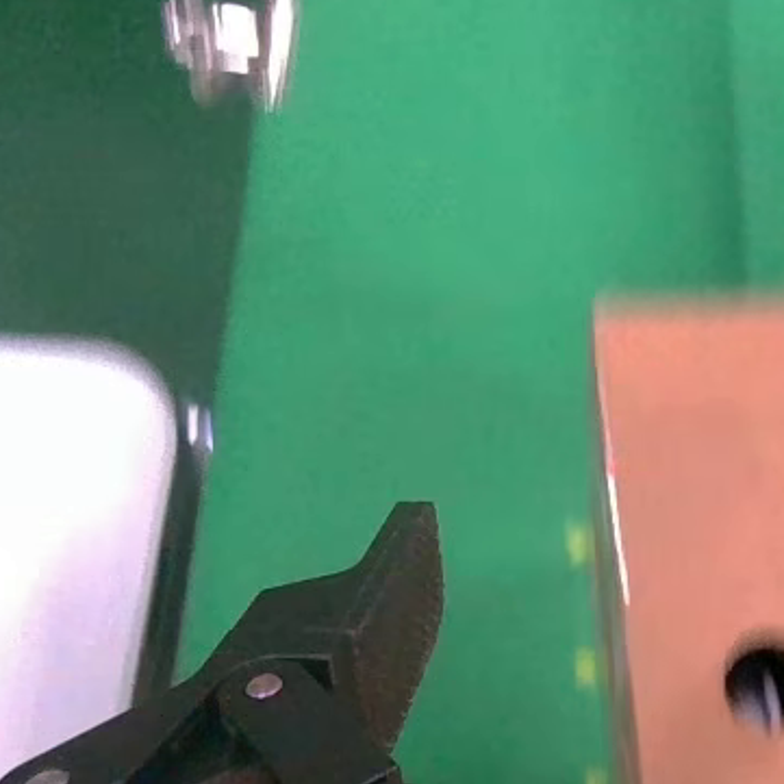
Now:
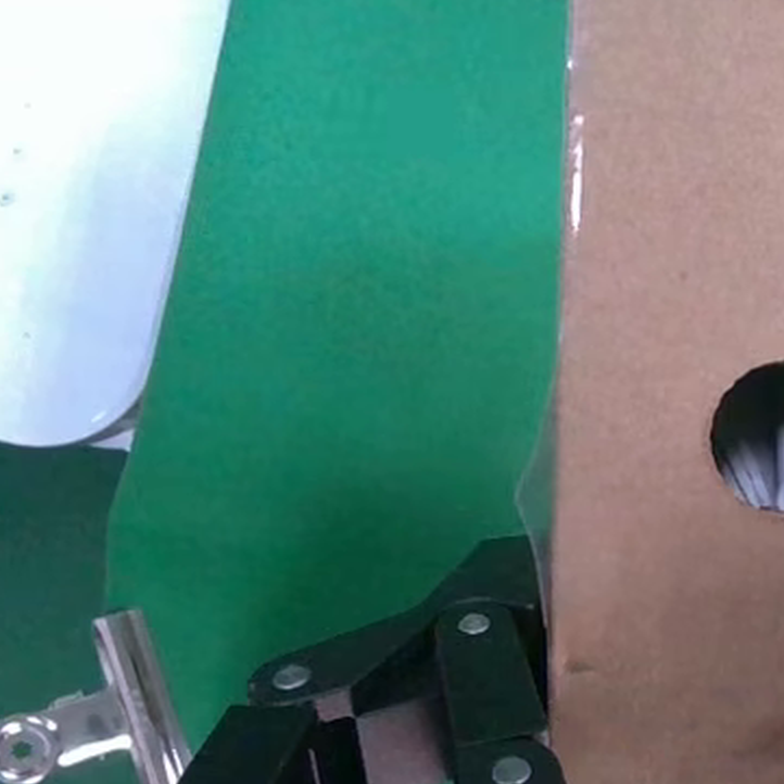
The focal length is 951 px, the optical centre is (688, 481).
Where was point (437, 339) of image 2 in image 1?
[432, 690]
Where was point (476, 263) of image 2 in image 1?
[456, 620]
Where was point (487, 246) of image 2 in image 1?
[463, 604]
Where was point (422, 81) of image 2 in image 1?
[391, 486]
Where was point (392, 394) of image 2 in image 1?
[399, 745]
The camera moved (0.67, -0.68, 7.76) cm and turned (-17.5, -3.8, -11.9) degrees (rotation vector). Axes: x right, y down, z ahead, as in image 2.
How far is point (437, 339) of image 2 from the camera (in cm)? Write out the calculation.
Match in image 1: (432, 690)
Lens distortion: small
Without the rotation = (432, 690) rotated by (17.5, 3.8, 11.9) degrees = (494, 348)
Disparity in x = 494 − 437 = 57 px
Pixels from centre = 494 − 688 = -194 px
Depth = (focal length × move right − pixels from centre × move ahead) ÷ disparity = (951 × 0.67 − (-194) × 7.76) ÷ 57 = (637.17 − (-1505.44)) ÷ 57 = 2142.61 ÷ 57 = 37.6 cm
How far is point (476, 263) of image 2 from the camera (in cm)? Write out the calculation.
Match in image 1: (456, 620)
Lens distortion: small
Without the rotation = (456, 620) rotated by (17.5, 3.8, 11.9) degrees = (527, 285)
Disparity in x = 527 − 476 = 51 px
Pixels from centre = 527 − 688 = -161 px
Depth = (focal length × move right − pixels from centre × move ahead) ÷ disparity = (951 × 0.67 − (-161) × 7.76) ÷ 51 = (637.17 − (-1249.36)) ÷ 51 = 1886.53 ÷ 51 = 37.0 cm
